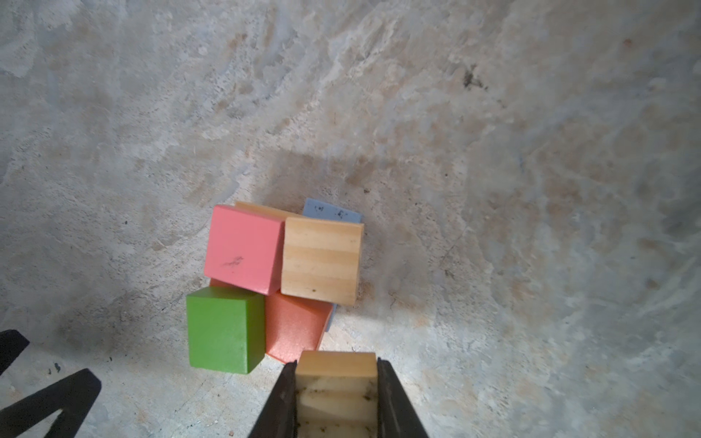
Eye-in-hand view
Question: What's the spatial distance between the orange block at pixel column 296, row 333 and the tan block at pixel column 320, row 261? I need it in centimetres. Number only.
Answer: 3.9

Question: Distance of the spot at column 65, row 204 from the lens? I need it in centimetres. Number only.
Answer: 17.0

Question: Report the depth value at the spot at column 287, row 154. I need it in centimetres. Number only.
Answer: 14.0

